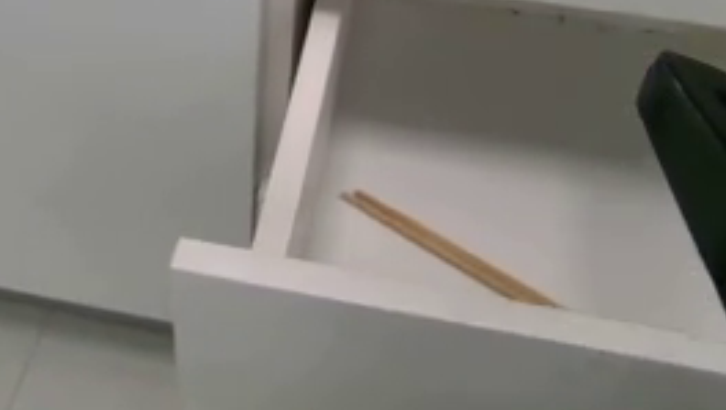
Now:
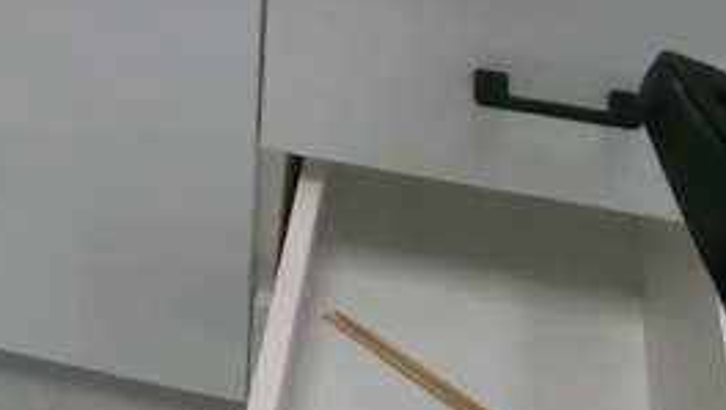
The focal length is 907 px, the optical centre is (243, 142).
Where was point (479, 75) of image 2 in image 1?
out of view
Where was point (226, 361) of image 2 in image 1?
hidden
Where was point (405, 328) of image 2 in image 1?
[438, 208]
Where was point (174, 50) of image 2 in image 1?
out of view
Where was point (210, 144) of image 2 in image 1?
out of view
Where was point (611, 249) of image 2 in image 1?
hidden
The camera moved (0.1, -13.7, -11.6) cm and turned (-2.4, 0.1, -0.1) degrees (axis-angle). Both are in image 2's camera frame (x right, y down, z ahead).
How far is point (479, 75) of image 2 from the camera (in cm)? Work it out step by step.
Match in image 1: out of view, so can't triangulate
Estimated depth ≈ 55.5 cm
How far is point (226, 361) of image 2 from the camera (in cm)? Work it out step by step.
Match in image 1: hidden, so can't triangulate
Estimated depth ≈ 90.7 cm
